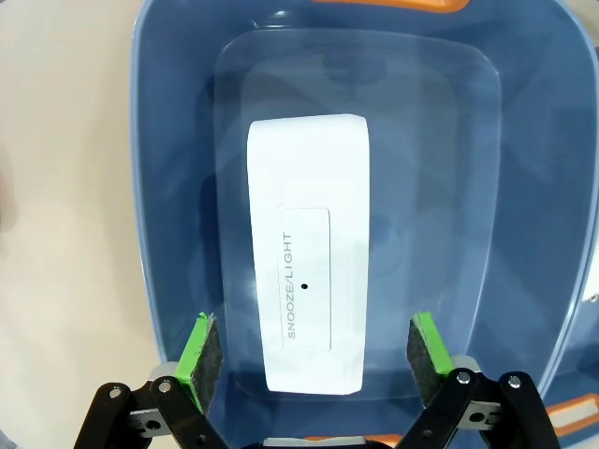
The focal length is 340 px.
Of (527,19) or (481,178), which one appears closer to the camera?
(527,19)

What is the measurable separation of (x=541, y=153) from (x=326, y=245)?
130 mm

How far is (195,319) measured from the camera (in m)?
0.170

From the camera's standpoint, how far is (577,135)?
0.118 m

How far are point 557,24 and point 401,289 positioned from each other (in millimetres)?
183

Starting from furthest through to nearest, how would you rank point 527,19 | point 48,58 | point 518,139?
1. point 48,58
2. point 518,139
3. point 527,19

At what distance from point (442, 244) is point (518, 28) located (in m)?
0.140

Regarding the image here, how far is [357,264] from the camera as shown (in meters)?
0.133

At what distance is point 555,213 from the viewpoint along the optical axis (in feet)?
0.456

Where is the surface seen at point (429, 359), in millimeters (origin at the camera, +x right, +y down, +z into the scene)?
(45, 45, 106)

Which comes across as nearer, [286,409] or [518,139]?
[518,139]

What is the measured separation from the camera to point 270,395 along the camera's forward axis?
0.781 feet

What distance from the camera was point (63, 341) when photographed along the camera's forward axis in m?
0.249

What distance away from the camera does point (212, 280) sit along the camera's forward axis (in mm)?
198

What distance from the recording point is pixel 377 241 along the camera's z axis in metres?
0.207

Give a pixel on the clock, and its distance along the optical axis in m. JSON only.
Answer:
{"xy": [306, 281], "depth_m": 0.134}

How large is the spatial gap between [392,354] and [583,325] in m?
0.194

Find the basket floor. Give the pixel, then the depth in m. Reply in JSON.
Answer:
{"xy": [440, 186], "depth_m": 0.195}

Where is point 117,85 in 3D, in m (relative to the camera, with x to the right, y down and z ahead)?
(-0.124, -0.098, 0.195)
